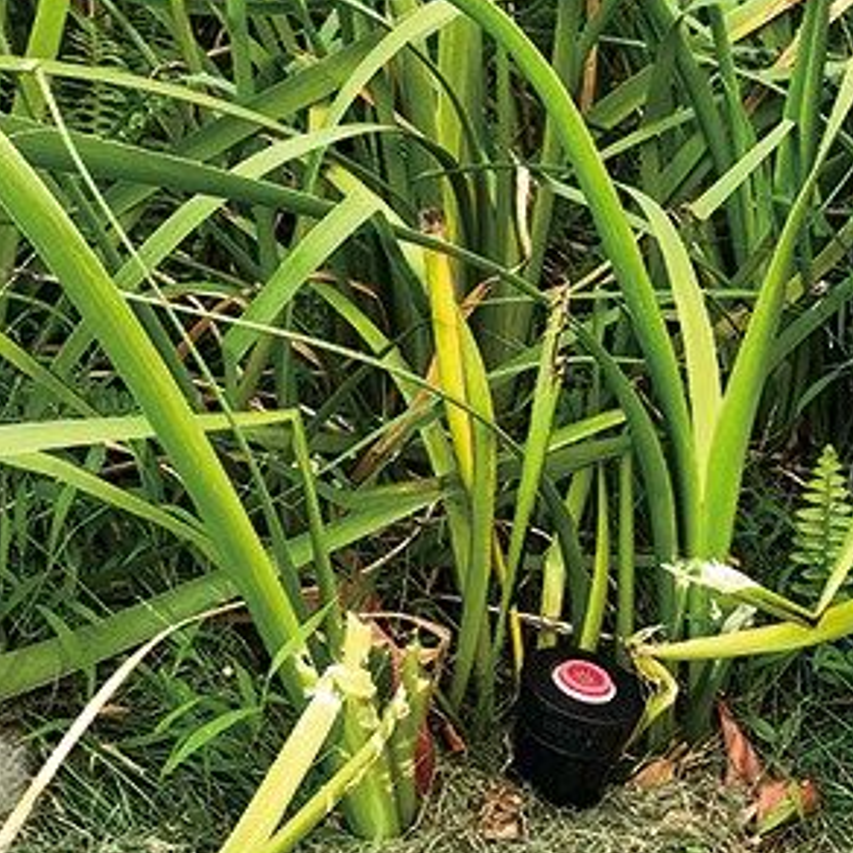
Input: Compute the depth of the black container at column 574, row 723 in camera coordinates. Report lengths in meters.
Output: 1.17 meters
Input: Compute the depth of point column 65, row 559 in camera coordinates. Report lengths in meters.
Output: 1.25 meters
Input: Is point column 59, row 576 more distant from the camera than 3 meters?
Output: No
Input: If I'm looking through this camera, how far away is point column 311, row 834? Report lengths in meters.
Output: 1.18 meters
